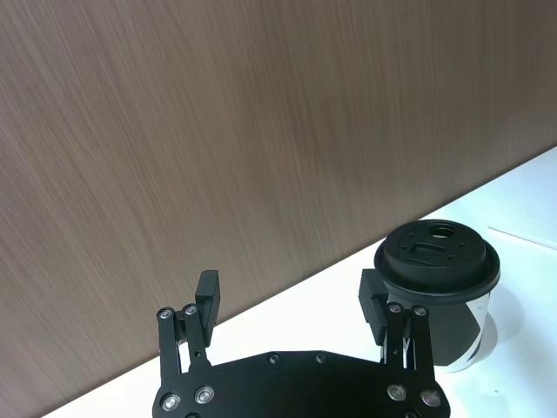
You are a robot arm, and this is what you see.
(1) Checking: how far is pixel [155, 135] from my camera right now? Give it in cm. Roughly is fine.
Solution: ~32 cm.
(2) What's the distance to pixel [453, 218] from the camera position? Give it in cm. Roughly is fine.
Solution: ~47 cm.
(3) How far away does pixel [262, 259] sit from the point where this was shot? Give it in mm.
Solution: ~409 mm.
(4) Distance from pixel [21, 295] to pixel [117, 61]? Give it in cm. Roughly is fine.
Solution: ~23 cm.
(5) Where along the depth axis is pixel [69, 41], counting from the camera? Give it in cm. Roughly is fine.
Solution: ~27 cm.
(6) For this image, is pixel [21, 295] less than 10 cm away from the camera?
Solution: No.
